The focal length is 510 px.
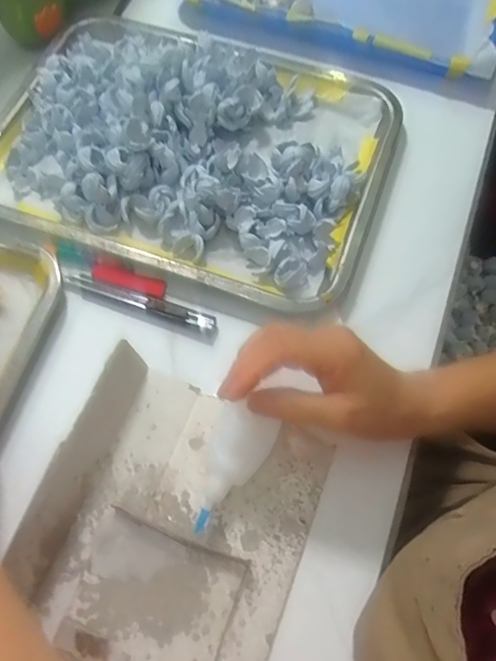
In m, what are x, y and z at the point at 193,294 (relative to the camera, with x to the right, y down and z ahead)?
(-0.047, -0.029, 0.429)

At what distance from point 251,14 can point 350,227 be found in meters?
0.269

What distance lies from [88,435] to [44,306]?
0.118 metres

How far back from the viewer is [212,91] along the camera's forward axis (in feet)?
1.561

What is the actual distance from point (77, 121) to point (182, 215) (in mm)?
134

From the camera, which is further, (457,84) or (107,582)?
(457,84)

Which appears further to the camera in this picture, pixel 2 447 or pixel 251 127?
pixel 251 127

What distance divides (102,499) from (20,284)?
0.647ft

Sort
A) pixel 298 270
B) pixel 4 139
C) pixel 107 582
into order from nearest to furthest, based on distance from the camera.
1. pixel 107 582
2. pixel 298 270
3. pixel 4 139

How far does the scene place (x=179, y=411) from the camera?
1.243 ft

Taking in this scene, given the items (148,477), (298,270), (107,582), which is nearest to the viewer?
(107,582)

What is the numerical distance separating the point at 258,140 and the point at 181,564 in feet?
1.250

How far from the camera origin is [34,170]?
1.542ft

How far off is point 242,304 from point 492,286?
0.575 metres

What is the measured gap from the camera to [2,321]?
410 millimetres

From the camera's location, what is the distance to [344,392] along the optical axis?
308 mm

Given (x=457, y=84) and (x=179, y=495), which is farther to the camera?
(x=457, y=84)

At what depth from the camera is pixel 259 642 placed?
12.21 inches

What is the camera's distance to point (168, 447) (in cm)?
36.6

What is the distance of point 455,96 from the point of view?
533 millimetres

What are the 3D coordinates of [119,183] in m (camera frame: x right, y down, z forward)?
(-0.109, -0.122, 0.435)

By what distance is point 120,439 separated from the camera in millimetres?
363

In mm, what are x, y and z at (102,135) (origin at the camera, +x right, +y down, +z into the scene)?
(-127, -166, 447)
